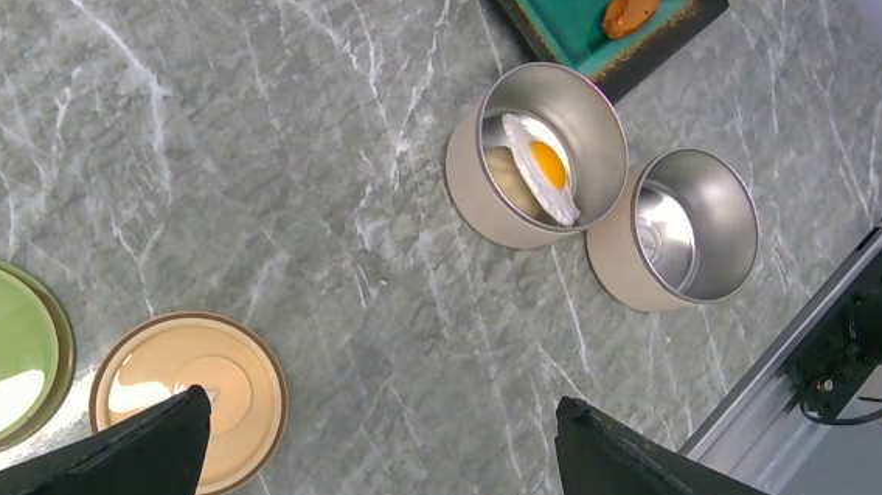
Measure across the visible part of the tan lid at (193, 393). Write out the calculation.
True size ≈ 11.1 cm
Opposite edges: (117, 344), (275, 447)
Size in the image = √((275 - 117)² + (447 - 344)²) = 189 px
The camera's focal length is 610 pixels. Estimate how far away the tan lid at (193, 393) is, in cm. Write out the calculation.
Distance from the camera = focal length × true size / size in the image = 610 × 11.1 / 189 = 35.8 cm
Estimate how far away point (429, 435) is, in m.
0.422
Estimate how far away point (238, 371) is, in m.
0.372
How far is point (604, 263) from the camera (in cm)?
45.5
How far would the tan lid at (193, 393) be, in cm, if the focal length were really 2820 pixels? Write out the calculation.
Distance from the camera = focal length × true size / size in the image = 2820 × 11.1 / 189 = 165.6 cm
